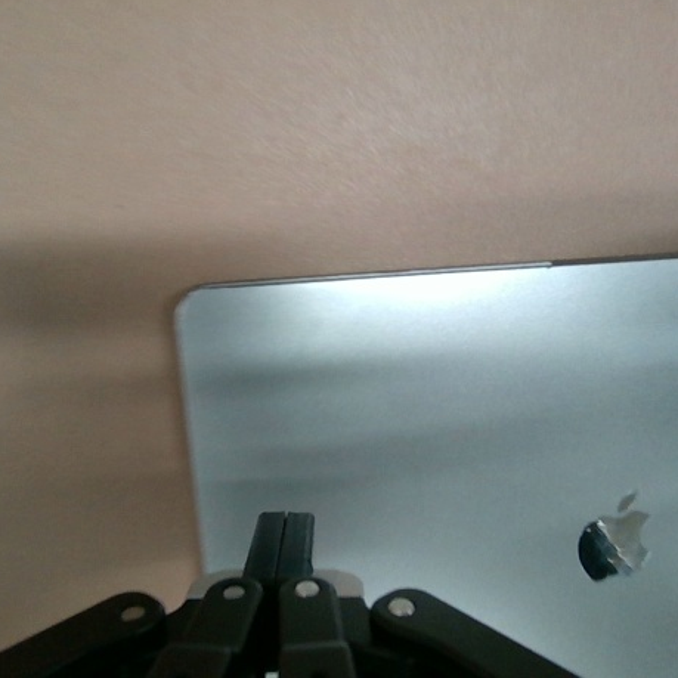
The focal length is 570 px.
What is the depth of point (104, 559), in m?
0.20
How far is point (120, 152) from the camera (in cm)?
16.8
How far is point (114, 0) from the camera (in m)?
0.16
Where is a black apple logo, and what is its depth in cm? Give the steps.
Position in the image: (613, 539)
Endpoints: (580, 564), (642, 527)
Apparent span = sqrt((642 - 580)**2 + (564 - 527)**2) = 72 px
Physical span ~ 2.9 cm
Depth = focal length * physical span / apparent span = 570 * 2.9 / 72 = 23.0 cm
